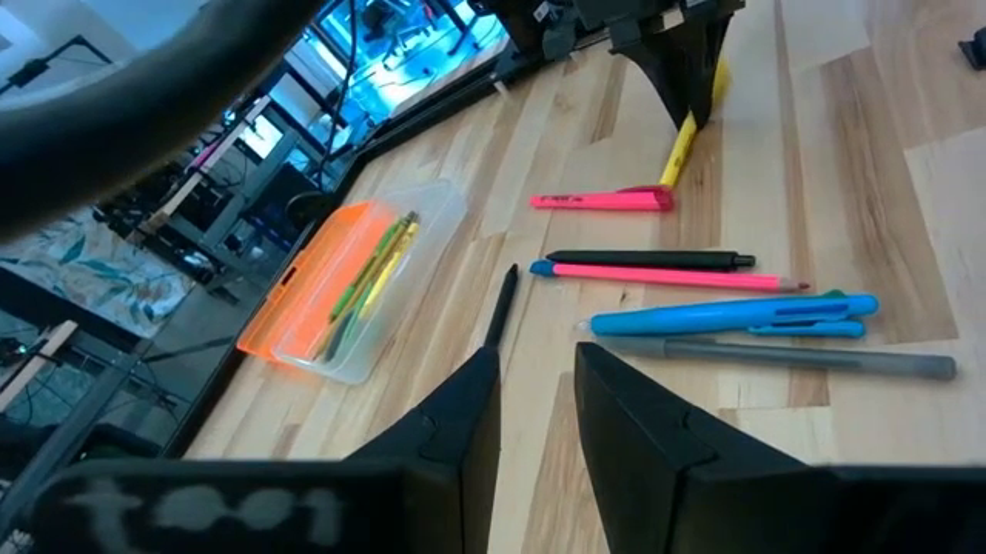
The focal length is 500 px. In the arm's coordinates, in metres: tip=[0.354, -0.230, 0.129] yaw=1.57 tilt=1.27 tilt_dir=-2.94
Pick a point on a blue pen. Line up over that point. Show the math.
Blue pen: at (795, 316)
Going straight down, the gripper lands: below the picture
Error right in the picture ~ 0.064 m
Error up in the picture ~ 0.084 m
Picture right, in the arm's axes = (cos(yaw), sin(yaw)) = (cos(1.57), sin(1.57)) = (0.001, 1.000)
Picture up, in the arm's axes = (-sin(yaw), cos(yaw)) = (-1.000, 0.001)
Move = error right * picture right + error up * picture up = 0.064 * (0.001, 1.000) + 0.084 * (-1.000, 0.001) = (-0.084, 0.064) m
New position = tip + move = (0.354, -0.230) + (-0.084, 0.064) = (0.270, -0.166) m
Length of the move = sqrt((-0.084)**2 + 0.064**2) = 0.106 m
Lined up before the move (within 0.02 m)? 0.106 >= 0.02, so no
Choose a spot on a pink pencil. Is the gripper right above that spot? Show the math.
Pink pencil: at (768, 283)
Going straight down, the gripper lands: below the picture
Error right in the picture ~ 0.063 m
Error up in the picture ~ 0.113 m
Picture right, in the arm's axes = (cos(yaw), sin(yaw)) = (cos(1.57), sin(1.57)) = (0.001, 1.000)
Picture up, in the arm's axes = (-sin(yaw), cos(yaw)) = (-1.000, 0.001)
Move = error right * picture right + error up * picture up = 0.063 * (0.001, 1.000) + 0.113 * (-1.000, 0.001) = (-0.113, 0.063) m
New position = tip + move = (0.354, -0.230) + (-0.113, 0.063) = (0.241, -0.167) m
Length of the move = sqrt((-0.113)**2 + 0.063**2) = 0.129 m
Lined up (within 0.02 m)? 0.129 >= 0.02, so no
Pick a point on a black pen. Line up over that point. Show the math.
Black pen: at (700, 260)
Going straight down, the gripper lands: below the picture
Error right in the picture ~ 0.039 m
Error up in the picture ~ 0.143 m
Picture right, in the arm's axes = (cos(yaw), sin(yaw)) = (cos(1.57), sin(1.57)) = (0.001, 1.000)
Picture up, in the arm's axes = (-sin(yaw), cos(yaw)) = (-1.000, 0.001)
Move = error right * picture right + error up * picture up = 0.039 * (0.001, 1.000) + 0.143 * (-1.000, 0.001) = (-0.143, 0.039) m
New position = tip + move = (0.354, -0.230) + (-0.143, 0.039) = (0.211, -0.191) m
Length of the move = sqrt((-0.143)**2 + 0.039**2) = 0.148 m
Lined up before the move (within 0.02 m)? 0.148 >= 0.02, so no
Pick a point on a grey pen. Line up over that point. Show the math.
Grey pen: at (926, 367)
Going straight down, the gripper lands: below the picture
Error right in the picture ~ 0.093 m
Error up in the picture ~ 0.046 m
Picture right, in the arm's axes = (cos(yaw), sin(yaw)) = (cos(1.57), sin(1.57)) = (0.001, 1.000)
Picture up, in the arm's axes = (-sin(yaw), cos(yaw)) = (-1.000, 0.001)
Move = error right * picture right + error up * picture up = 0.093 * (0.001, 1.000) + 0.046 * (-1.000, 0.001) = (-0.046, 0.093) m
New position = tip + move = (0.354, -0.230) + (-0.046, 0.093) = (0.308, -0.137) m
Length of the move = sqrt((-0.046)**2 + 0.093**2) = 0.104 m
Lined up before the move (within 0.02 m)? 0.104 >= 0.02, so no
